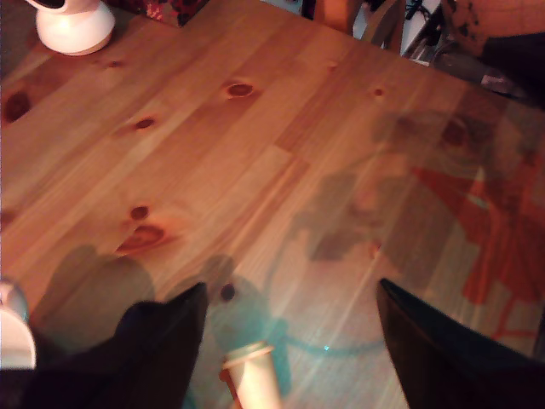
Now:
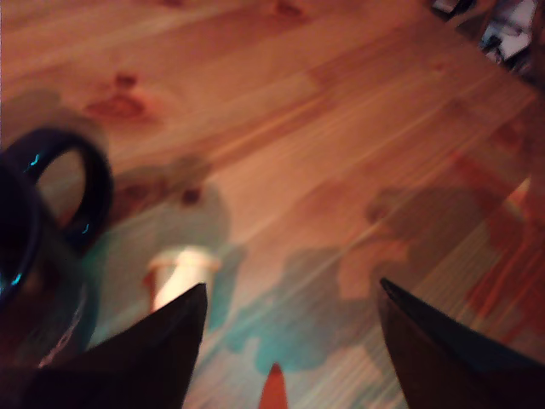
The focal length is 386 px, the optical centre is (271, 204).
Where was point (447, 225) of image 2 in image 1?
[430, 236]
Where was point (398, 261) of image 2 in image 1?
[402, 282]
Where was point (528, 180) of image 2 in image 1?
[481, 170]
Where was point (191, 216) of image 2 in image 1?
[234, 308]
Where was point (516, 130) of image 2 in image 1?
[460, 126]
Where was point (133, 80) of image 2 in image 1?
[145, 208]
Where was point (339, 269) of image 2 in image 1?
[360, 307]
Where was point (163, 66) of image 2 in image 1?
[162, 186]
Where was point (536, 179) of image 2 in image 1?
[487, 166]
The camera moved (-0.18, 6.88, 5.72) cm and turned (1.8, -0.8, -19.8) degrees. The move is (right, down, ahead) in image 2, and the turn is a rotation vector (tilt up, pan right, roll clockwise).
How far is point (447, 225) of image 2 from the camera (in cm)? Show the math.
Match in image 1: (430, 236)
Lens distortion: small
With the camera's turn undone = (430, 236) rotated by (-1.8, 0.8, 19.8) degrees = (414, 302)
Shift in y = 302 - 225 = 77 px
Pixels from centre = 302 - 204 = 98 px
Depth = (focal length · move down - pixels from centre · move ahead) / shift = (386 · 6.88 - 98 · 5.72) / 77 = (2655.68 - 560.56) / 77 = 2095.12 / 77 = 27.2 cm
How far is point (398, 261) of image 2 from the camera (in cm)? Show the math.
Match in image 1: (402, 282)
Lens distortion: small
With the camera's turn undone = (402, 282) rotated by (-1.8, 0.8, 19.8) degrees = (372, 336)
Shift in y = 336 - 261 = 75 px
Pixels from centre = 336 - 204 = 132 px
Depth = (focal length · move down - pixels from centre · move ahead) / shift = (386 · 6.88 - 132 · 5.72) / 75 = (2655.68 - 755.04) / 75 = 1900.64 / 75 = 25.3 cm
